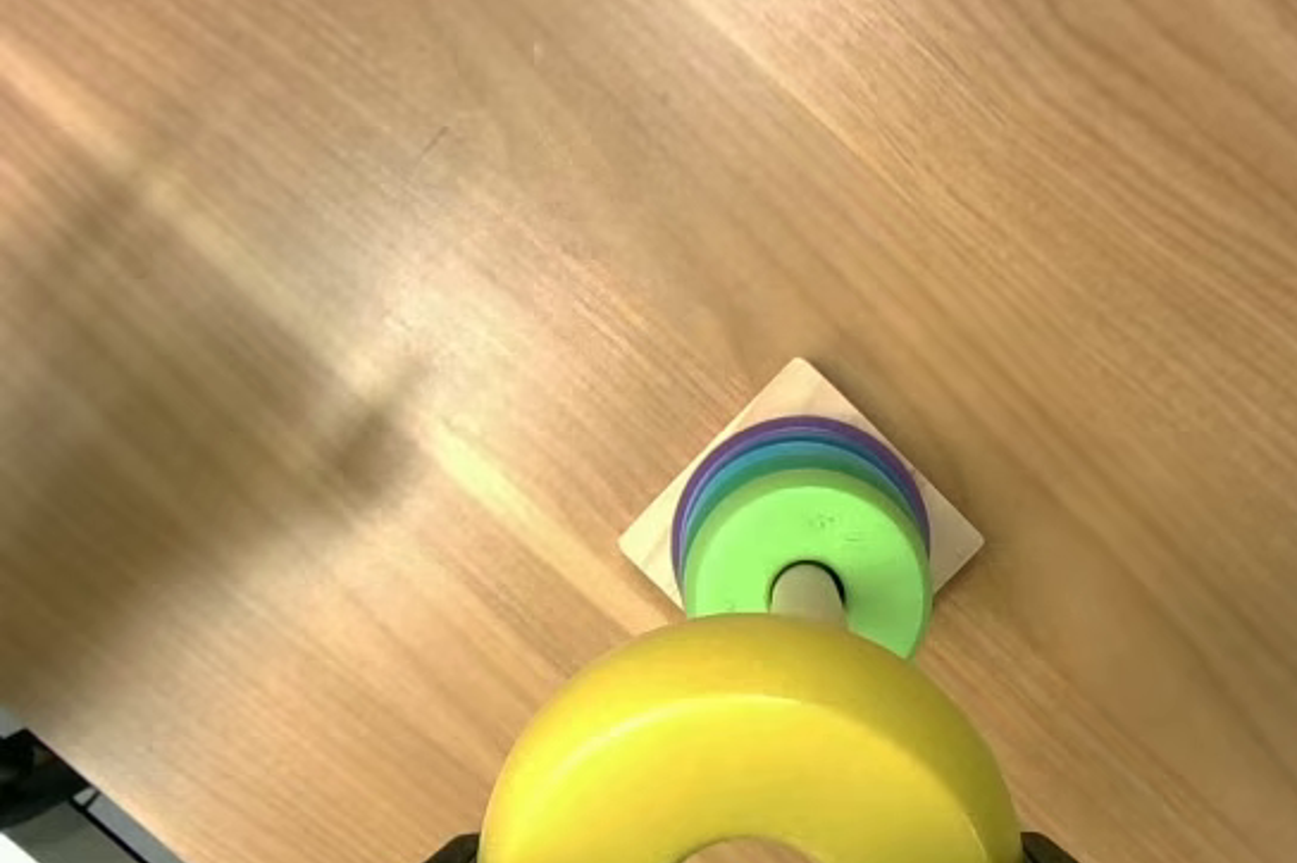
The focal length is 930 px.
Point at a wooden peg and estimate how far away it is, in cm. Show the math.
Location: (809, 594)
Endpoints: (773, 585), (843, 598)
Apparent size = sqrt((843 - 773)**2 + (598 - 585)**2) = 71 px
True size ~ 1.4 cm
Depth = focal length * true size / apparent size = 930 * 1.4 / 71 = 18.3 cm
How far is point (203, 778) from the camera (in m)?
0.33
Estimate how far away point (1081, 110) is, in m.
0.29
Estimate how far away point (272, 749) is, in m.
0.33
